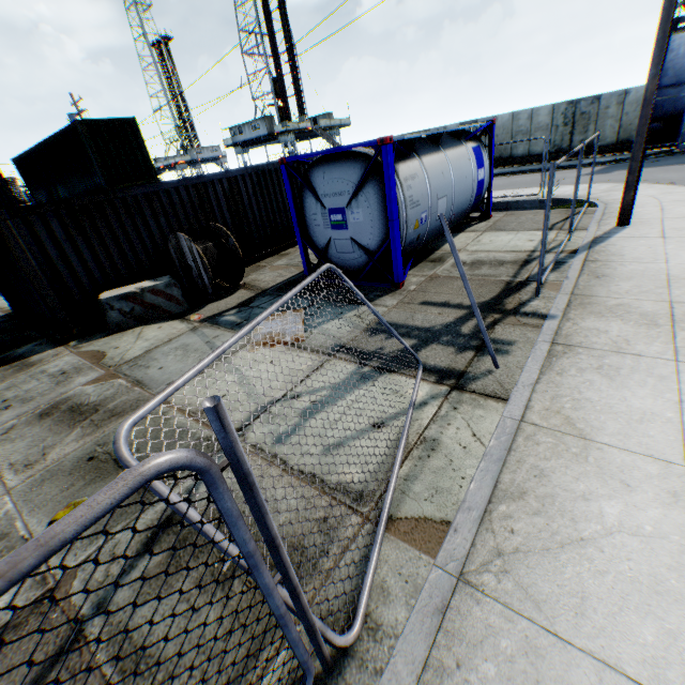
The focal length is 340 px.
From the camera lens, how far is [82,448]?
4.63 metres

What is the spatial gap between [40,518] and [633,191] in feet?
42.8

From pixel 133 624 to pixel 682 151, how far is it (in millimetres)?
29994

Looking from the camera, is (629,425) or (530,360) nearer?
(629,425)

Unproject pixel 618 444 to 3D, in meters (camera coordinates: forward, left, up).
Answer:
(3.33, -2.68, -0.99)

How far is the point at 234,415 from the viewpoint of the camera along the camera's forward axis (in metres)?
4.72

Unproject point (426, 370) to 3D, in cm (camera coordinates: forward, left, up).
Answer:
(489, -120, -41)

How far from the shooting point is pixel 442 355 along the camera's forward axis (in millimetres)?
5156

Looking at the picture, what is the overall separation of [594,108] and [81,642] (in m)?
30.6

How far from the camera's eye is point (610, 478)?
3035 millimetres

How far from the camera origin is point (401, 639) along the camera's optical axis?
2.30 metres

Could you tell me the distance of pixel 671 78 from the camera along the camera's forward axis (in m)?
18.8

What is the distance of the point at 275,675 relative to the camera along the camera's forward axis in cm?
224

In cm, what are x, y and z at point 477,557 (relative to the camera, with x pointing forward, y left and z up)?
(266, -105, -167)

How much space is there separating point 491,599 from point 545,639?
0.34 metres

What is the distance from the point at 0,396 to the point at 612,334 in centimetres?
1044

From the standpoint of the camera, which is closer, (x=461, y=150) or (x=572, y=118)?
(x=461, y=150)

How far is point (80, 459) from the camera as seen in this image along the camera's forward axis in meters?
4.45

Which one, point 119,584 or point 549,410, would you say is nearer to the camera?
point 119,584

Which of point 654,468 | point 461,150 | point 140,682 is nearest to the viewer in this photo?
point 140,682

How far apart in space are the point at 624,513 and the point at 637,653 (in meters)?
1.00

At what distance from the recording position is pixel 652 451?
3.21 metres

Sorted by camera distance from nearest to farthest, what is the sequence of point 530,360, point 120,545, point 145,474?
point 145,474
point 120,545
point 530,360
